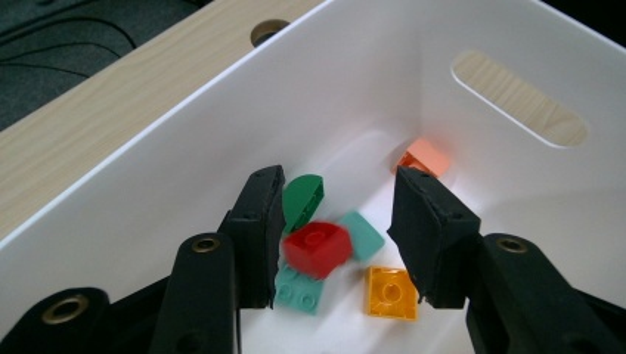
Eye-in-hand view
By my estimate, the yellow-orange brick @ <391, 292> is 211 millimeters from the camera.
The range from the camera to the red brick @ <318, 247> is 196 millimeters.
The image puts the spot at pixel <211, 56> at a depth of 321 millimeters.
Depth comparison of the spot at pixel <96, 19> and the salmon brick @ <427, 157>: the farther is the spot at pixel <96, 19>.
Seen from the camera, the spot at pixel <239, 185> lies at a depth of 199 millimeters.
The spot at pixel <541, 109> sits 303 millimeters from the camera.
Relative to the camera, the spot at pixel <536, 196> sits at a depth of 217 millimeters.
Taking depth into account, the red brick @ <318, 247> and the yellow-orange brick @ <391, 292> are 61 millimeters apart.
